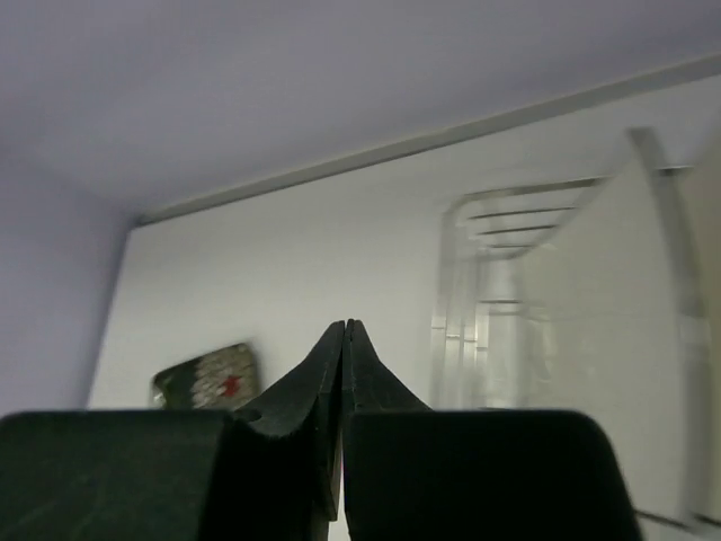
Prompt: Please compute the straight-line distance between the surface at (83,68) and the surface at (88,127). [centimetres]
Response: 12.8 centimeters

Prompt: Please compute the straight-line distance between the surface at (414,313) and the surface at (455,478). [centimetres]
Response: 48.8 centimeters

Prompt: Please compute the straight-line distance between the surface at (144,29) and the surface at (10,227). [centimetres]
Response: 41.9 centimeters

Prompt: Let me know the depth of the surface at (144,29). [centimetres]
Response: 47.2 centimeters

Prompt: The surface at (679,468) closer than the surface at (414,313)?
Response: Yes

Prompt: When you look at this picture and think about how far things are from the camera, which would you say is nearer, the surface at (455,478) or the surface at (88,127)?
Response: The surface at (455,478)

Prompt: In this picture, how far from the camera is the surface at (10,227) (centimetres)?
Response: 68.0 centimeters

